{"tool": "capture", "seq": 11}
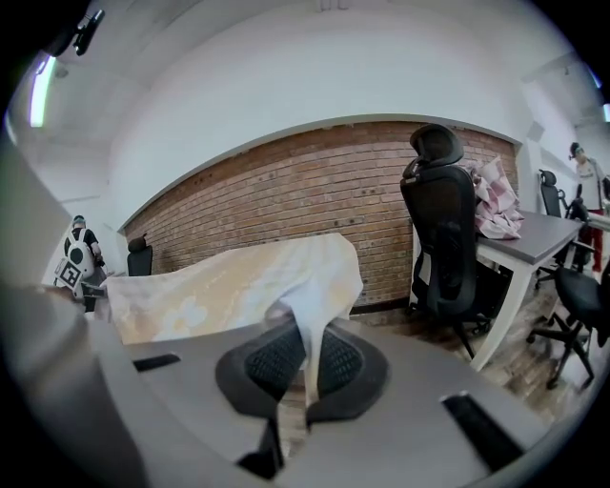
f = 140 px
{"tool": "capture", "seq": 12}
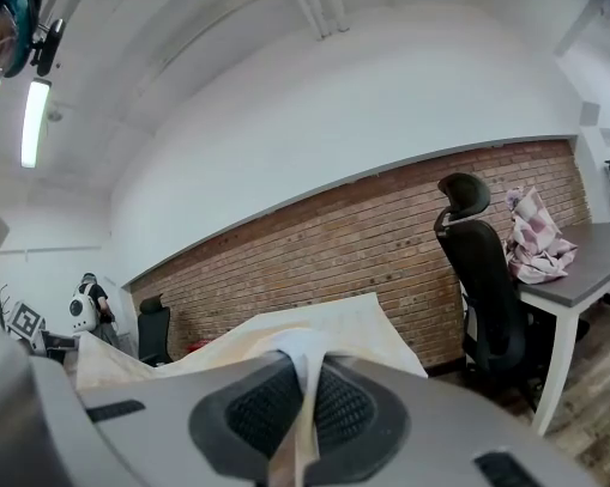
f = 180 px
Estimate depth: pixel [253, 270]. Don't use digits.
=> One hundred forty-three centimetres
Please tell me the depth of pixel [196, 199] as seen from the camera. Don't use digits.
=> One hundred forty-nine centimetres
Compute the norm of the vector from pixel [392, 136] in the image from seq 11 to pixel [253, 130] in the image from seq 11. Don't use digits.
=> Ninety-one centimetres
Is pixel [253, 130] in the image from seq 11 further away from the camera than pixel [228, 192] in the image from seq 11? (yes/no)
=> No
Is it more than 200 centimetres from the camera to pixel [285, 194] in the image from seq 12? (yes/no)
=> No
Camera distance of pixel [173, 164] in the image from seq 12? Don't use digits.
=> One hundred sixty-five centimetres
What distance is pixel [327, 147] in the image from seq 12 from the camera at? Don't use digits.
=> One hundred nine centimetres
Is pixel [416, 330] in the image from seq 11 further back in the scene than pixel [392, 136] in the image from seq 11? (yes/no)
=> Yes
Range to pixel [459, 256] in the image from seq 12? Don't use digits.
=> Sixty-six centimetres
